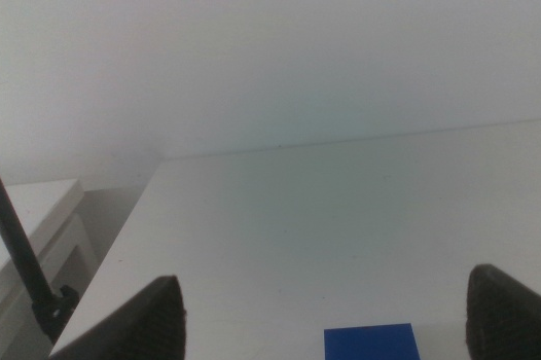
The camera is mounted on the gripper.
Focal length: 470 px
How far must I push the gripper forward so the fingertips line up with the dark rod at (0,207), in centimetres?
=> Approx. 29.6 cm.
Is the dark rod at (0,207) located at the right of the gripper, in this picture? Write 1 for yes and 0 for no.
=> 0
